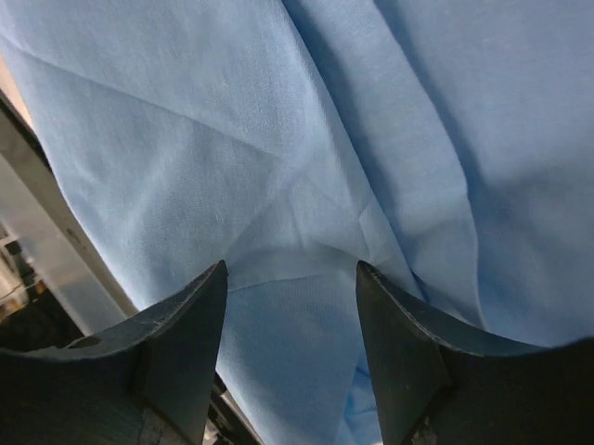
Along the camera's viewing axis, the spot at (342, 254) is 13.7 cm out.
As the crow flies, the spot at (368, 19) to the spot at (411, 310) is 8.4 cm.
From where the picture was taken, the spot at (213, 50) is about 11.7 cm away.
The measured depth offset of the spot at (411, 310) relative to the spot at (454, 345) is 2.7 cm.
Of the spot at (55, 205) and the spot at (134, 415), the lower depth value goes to the spot at (134, 415).
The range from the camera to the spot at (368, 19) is 10.6 cm.
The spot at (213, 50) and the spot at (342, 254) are 8.3 cm apart.
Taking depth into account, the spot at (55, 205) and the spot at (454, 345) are 49.7 cm apart.
